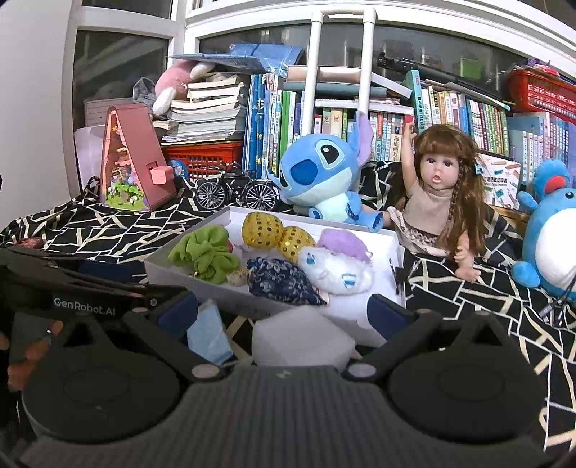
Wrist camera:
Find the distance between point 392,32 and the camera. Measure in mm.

About 564mm

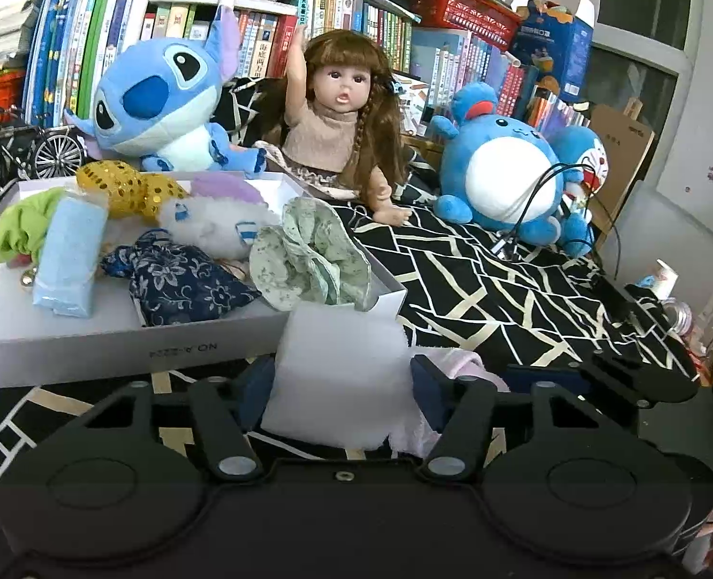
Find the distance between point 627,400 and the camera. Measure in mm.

About 136mm

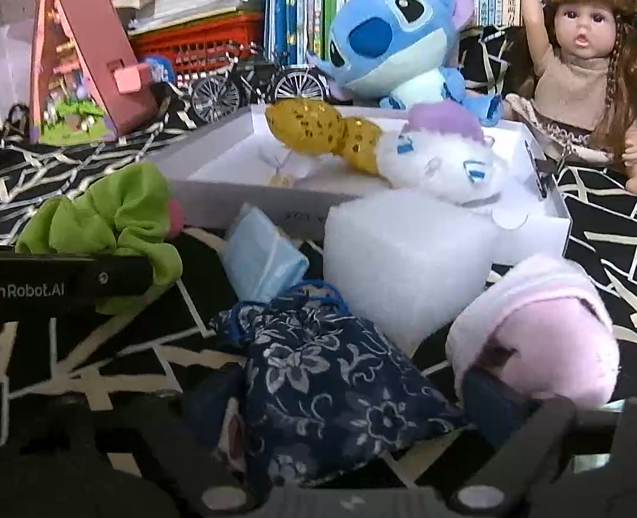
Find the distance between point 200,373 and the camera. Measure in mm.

About 182mm

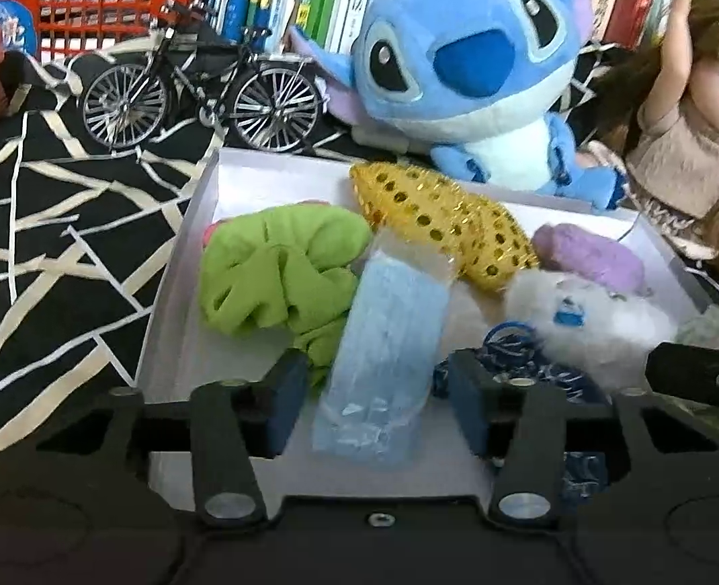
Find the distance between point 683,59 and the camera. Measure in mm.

About 276mm

